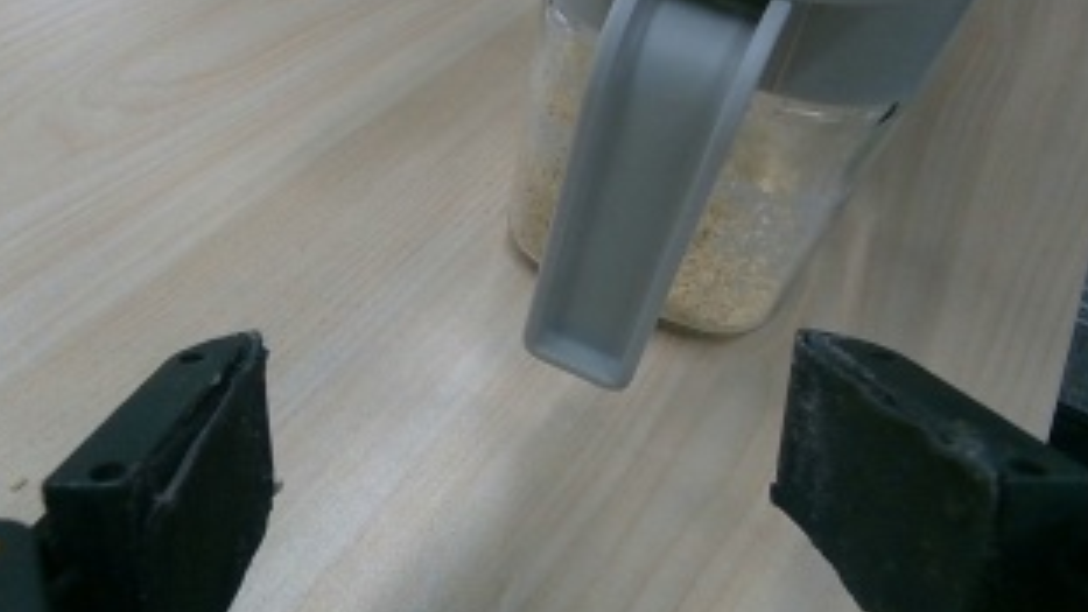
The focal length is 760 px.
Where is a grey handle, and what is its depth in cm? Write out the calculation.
Position in the image: (687, 36)
Endpoints: (576, 144), (705, 199)
Span in pixels = √((705 − 576)² + (199 − 144)²) = 140 px
Physical span ≈ 2.1 cm
Depth = focal length × physical span / span in pixels = 760 × 2.1 / 140 = 11.4 cm
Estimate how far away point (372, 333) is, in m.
0.172
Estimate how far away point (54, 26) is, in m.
0.239
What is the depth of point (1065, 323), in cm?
19.4
